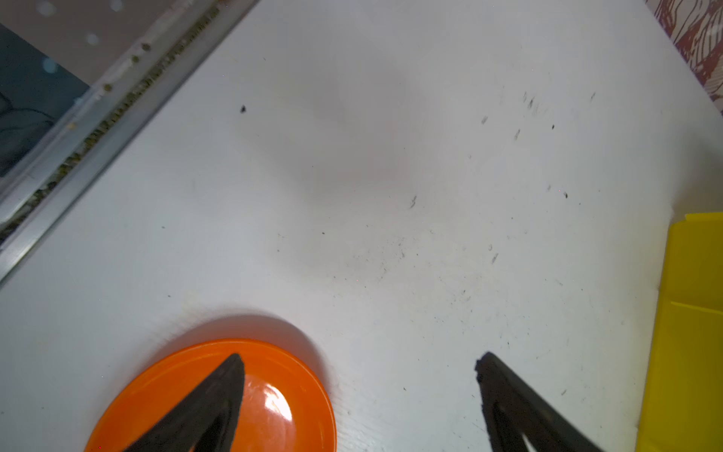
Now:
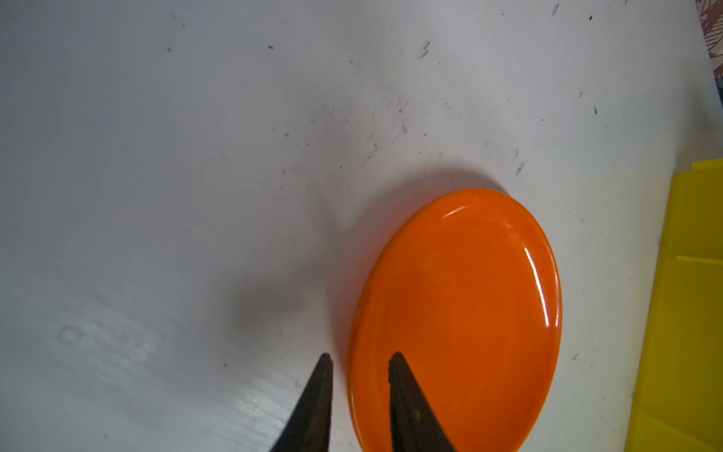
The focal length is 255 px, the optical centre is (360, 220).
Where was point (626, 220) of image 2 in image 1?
[611, 276]
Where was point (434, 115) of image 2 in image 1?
[422, 241]
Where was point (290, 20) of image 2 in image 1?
[333, 216]
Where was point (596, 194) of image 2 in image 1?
[573, 261]
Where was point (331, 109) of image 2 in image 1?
[358, 257]
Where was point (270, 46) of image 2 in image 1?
[324, 234]
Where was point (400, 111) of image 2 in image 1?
[399, 246]
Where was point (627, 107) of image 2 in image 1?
[603, 182]
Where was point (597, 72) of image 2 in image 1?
[565, 166]
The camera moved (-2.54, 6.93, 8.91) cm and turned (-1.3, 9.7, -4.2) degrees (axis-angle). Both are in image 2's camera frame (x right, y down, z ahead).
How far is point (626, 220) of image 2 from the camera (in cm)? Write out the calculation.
Same point in image 1: (611, 276)
Lens distortion: small
Corrected for the turn = (611, 276) rotated by (1.3, -9.7, 4.2) degrees = (533, 277)
Disparity in x = 533 − 626 = -93 px
Pixels from centre = 533 − 360 = 173 px
Depth = (focal length × move right − pixels from centre × move ahead) ÷ disparity = (255 × (-2.54) − 173 × 8.91) ÷ (-93) = (-647.7 − 1541.43) ÷ (-93) = -2189.13 ÷ (-93) = 23.5 cm
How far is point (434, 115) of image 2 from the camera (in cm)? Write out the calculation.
Same point in image 1: (422, 241)
Lens distortion: small
Corrected for the turn = (422, 241) rotated by (1.3, -9.7, 4.2) degrees = (376, 238)
Disparity in y = 238 − 115 = 123 px
Pixels from centre = 238 − 220 = 18 px
Depth = (focal length × move down − pixels from centre × move ahead) ÷ disparity = (255 × 6.93 − 18 × 8.91) ÷ 123 = (1767.15 − 160.38) ÷ 123 = 1606.77 ÷ 123 = 13.1 cm
